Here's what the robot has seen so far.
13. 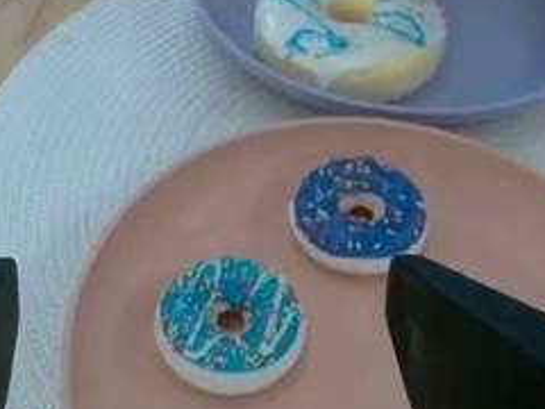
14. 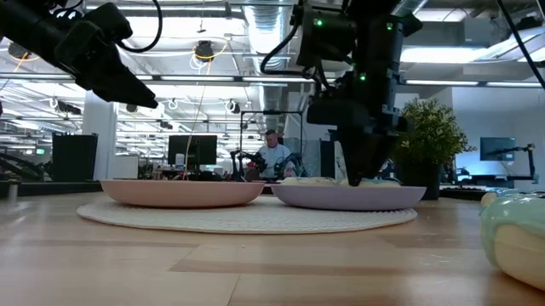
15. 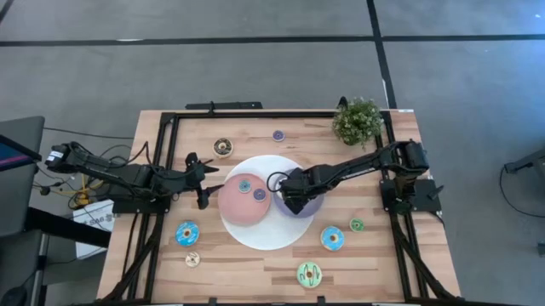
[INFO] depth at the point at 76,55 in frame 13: 35 cm.
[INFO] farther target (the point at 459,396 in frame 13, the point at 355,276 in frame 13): The point at 355,276 in frame 13.
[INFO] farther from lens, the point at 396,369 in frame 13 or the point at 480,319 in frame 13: The point at 396,369 in frame 13.
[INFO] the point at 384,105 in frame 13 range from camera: 30 cm.
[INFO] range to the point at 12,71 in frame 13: 34 cm.
